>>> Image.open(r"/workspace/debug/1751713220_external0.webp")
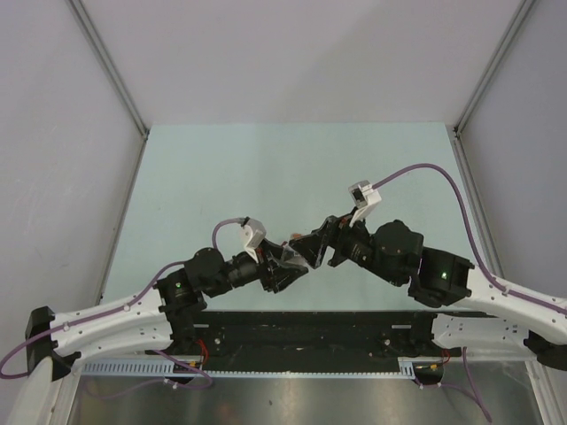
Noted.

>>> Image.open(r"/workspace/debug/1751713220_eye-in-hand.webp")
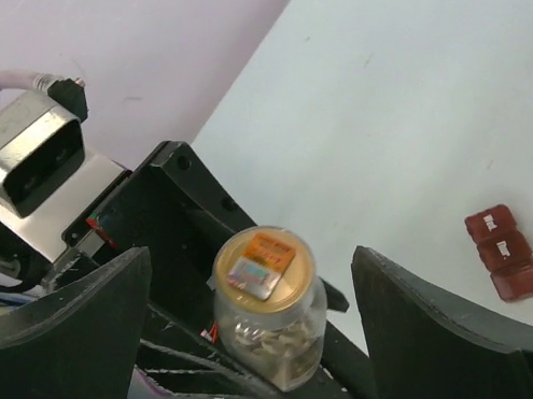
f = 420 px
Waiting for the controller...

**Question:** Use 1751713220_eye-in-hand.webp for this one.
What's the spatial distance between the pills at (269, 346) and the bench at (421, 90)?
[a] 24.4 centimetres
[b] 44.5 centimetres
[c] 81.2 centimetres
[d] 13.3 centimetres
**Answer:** [b] 44.5 centimetres

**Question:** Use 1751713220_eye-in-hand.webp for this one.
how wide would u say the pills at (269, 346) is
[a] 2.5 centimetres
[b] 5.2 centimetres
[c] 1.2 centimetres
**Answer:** [b] 5.2 centimetres

